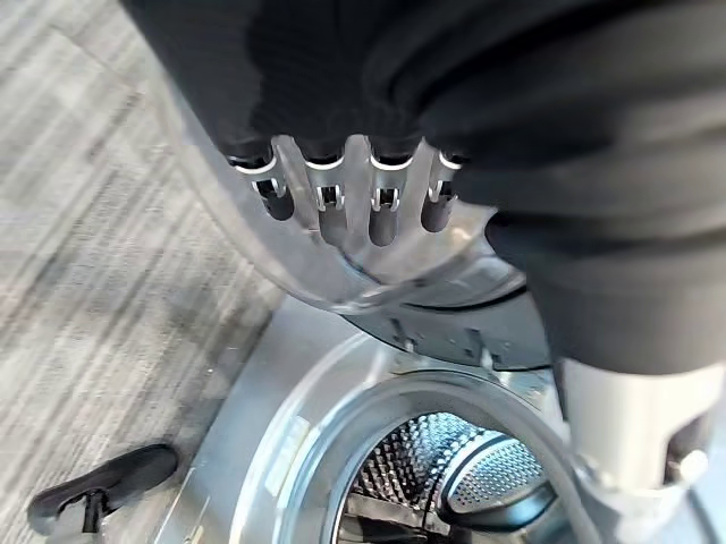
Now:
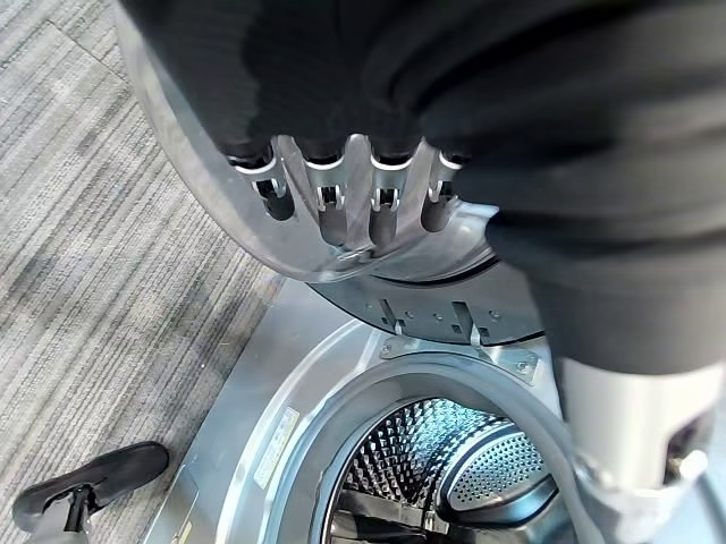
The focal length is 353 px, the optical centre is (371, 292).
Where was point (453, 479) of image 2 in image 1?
[453, 483]
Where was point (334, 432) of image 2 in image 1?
[343, 442]
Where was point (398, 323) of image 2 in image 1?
[409, 341]
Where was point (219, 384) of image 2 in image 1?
[226, 388]
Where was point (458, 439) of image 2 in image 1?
[459, 443]
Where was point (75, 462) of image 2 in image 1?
[87, 466]
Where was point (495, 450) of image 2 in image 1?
[495, 455]
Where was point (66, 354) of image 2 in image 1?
[78, 360]
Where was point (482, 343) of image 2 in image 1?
[494, 368]
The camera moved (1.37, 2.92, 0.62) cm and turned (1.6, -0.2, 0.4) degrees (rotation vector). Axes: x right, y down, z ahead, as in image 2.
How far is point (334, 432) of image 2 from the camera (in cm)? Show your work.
Match in image 1: (343, 442)
Lens distortion: small
With the camera's turn undone = (343, 442) rotated by (-1.6, 0.2, -0.4) degrees = (345, 454)
Parallax in y = 454 - 432 = 22 px
Pixels from centre = 454 - 292 = 162 px
Depth = (focal length * move down - pixels from centre * move ahead) / parallax = (353 * 2.92 - 162 * 0.62) / 22 = (1030.76 - 100.44) / 22 = 930.32 / 22 = 42.3 cm
